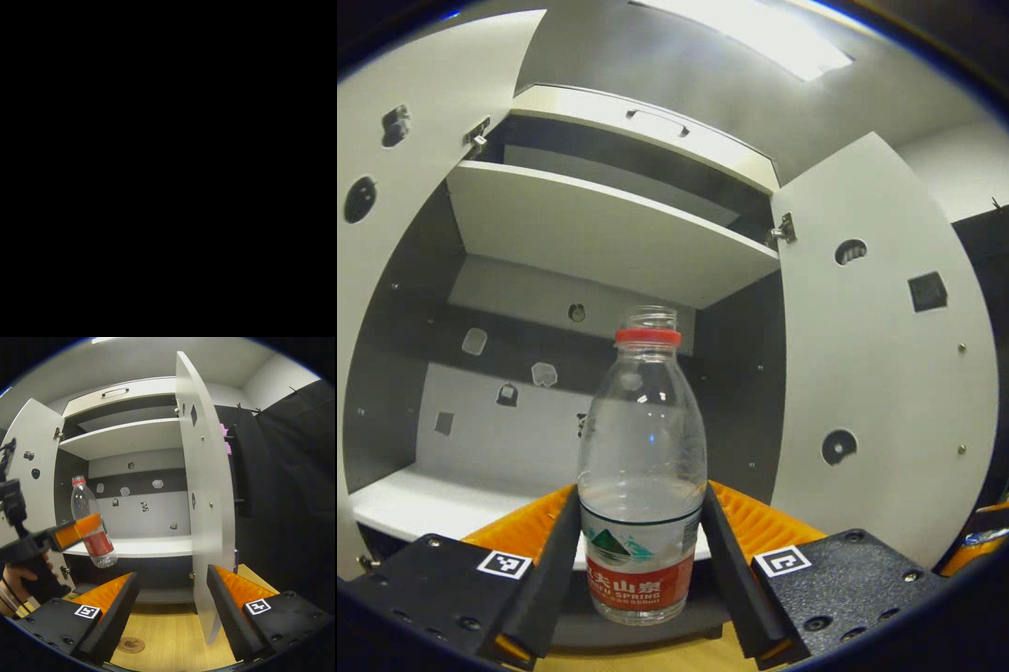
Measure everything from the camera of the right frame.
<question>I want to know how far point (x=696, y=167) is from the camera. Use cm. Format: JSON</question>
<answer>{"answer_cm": 41.4}</answer>
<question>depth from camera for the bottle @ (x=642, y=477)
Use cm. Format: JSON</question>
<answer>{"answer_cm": 10.3}</answer>
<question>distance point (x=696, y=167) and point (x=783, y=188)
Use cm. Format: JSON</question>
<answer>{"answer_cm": 15.3}</answer>
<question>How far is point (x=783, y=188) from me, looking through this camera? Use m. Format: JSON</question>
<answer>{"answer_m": 0.430}</answer>
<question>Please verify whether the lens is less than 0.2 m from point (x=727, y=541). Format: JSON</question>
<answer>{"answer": true}</answer>
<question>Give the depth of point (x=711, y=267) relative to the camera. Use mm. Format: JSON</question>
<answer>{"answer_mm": 464}</answer>
